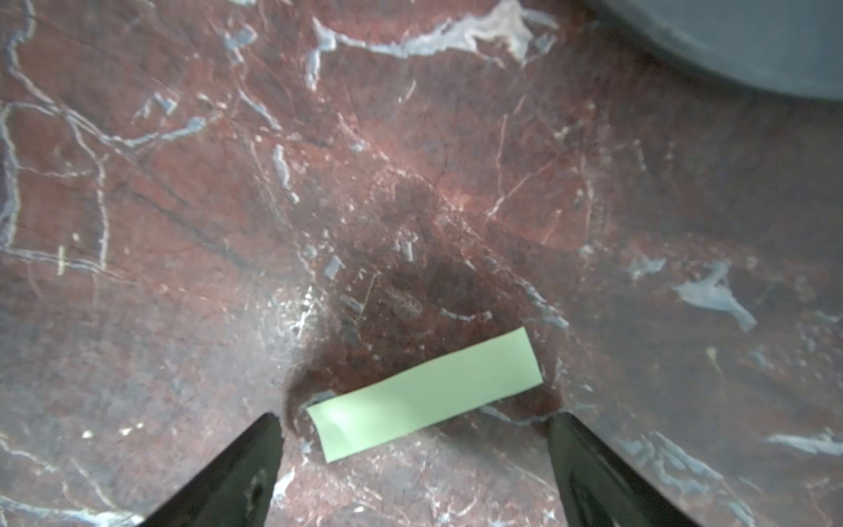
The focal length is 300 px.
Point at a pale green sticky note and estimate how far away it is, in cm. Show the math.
Position in the image: (487, 372)
Edge pixels: (318, 434), (534, 354)
Apparent size = √((534 − 318)² + (434 − 354)²) = 230 px
Physical size ≈ 7.7 cm
Distance from the camera = focal length × physical size / apparent size = 300 × 7.7 / 230 = 10.0 cm
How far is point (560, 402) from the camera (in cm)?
9.6
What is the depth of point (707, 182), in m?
0.08
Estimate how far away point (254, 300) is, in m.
0.10
